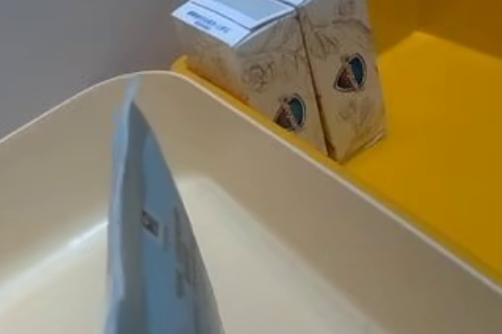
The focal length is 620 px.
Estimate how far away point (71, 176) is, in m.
0.362
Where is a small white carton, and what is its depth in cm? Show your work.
Location: (242, 38)
Endpoints: (239, 97), (294, 11)
Size in the image = sqrt((294 - 239)^2 + (97 - 11)^2) = 102 px
Physical size ≈ 4.5 cm
Distance = focal length * physical size / size in the image = 620 * 4.5 / 102 = 27.4 cm
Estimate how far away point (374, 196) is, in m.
0.221
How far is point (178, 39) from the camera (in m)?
0.353
